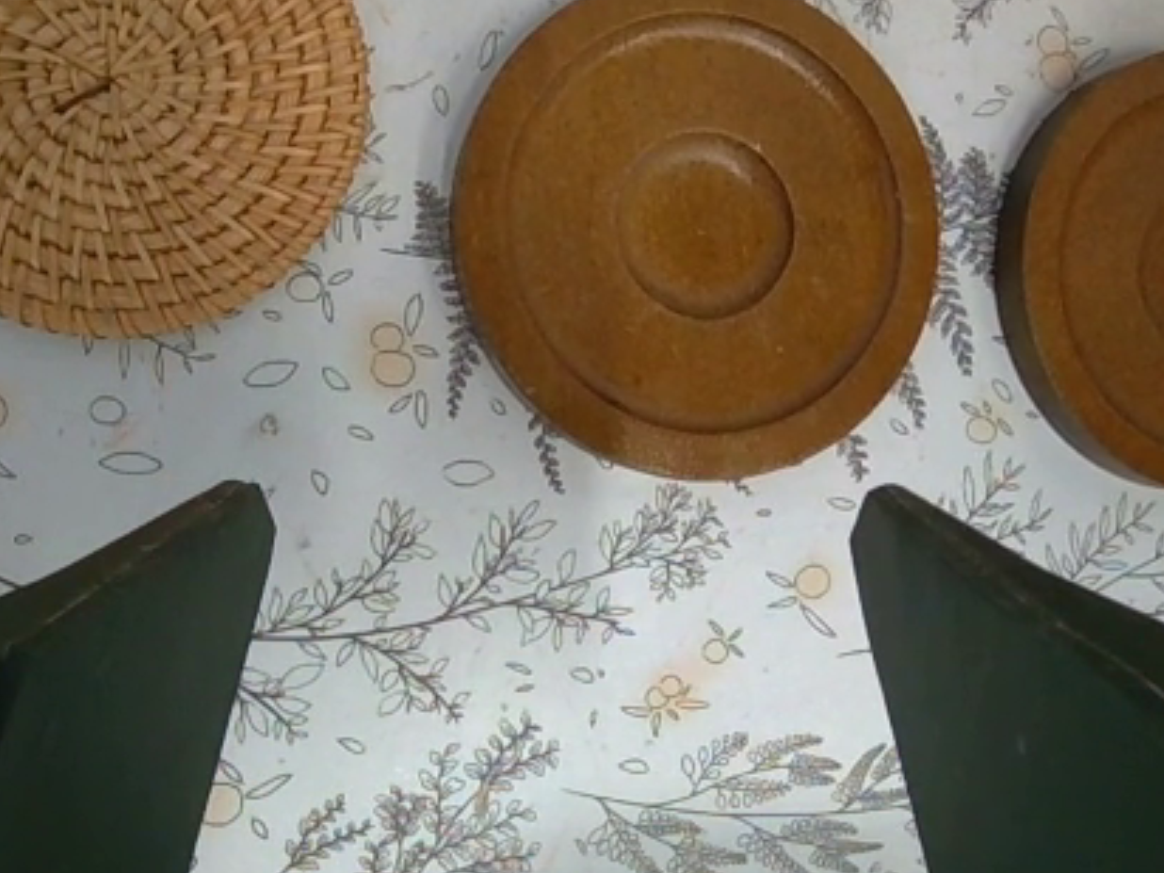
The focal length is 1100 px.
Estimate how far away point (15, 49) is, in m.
0.205
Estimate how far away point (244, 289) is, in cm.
21.5
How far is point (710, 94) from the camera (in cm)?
23.7
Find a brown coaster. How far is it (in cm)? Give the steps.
Location: (696, 202)
Edges: (453, 226), (936, 226)
Size in the image = 936 - 453 = 483 px
Physical size ≈ 10.8 cm
Distance = focal length × physical size / size in the image = 1100 × 10.8 / 483 = 24.6 cm
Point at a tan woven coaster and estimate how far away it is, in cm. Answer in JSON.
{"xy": [91, 94], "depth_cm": 20.8}
